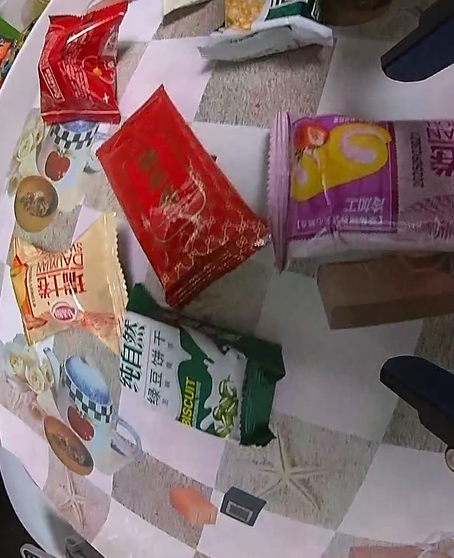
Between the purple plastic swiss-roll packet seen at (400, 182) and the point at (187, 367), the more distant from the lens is the point at (187, 367).
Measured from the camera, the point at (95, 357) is 18.8 centimeters away.
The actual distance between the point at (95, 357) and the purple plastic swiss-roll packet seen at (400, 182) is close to 18.3 centimeters.
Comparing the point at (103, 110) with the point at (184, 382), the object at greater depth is the point at (103, 110).
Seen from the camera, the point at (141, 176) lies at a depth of 16.6 centimeters.
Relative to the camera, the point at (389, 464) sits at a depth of 11.9 centimeters.
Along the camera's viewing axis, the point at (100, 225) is 14.7 centimeters out.
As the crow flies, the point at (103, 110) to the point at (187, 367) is 16.1 centimeters.
